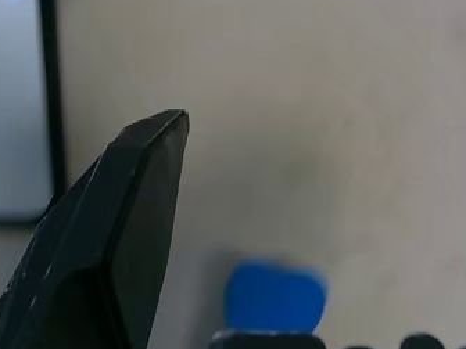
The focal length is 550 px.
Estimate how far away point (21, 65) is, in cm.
18.3
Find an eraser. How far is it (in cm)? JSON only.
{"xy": [273, 298], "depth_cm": 18.6}
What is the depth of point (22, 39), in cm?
18.0
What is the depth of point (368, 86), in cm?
21.3
